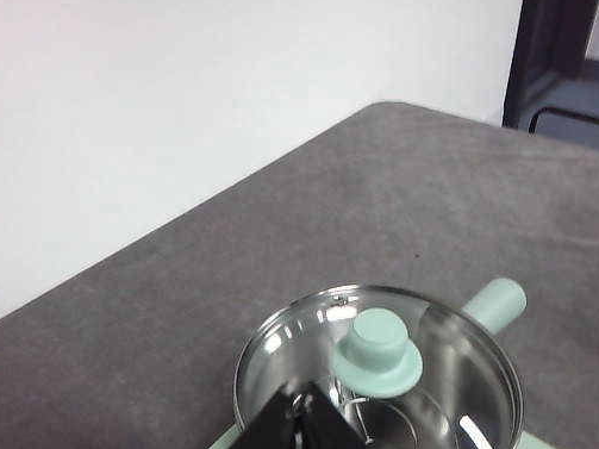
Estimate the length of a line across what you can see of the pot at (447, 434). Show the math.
True size ≈ 15.6 cm
Opposite edges: (283, 309), (522, 424)
Apparent size = √((522 − 283)² + (424 − 309)²) = 265 px
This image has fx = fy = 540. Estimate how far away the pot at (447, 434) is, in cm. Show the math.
Depth = focal length × true size / apparent size = 540 × 15.6 / 265 = 31.8 cm
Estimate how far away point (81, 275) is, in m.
0.617
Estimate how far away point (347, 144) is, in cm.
84.5
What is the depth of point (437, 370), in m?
0.350
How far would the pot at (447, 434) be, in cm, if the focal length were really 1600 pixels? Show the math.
Depth = focal length × true size / apparent size = 1600 × 15.6 / 265 = 94.2 cm
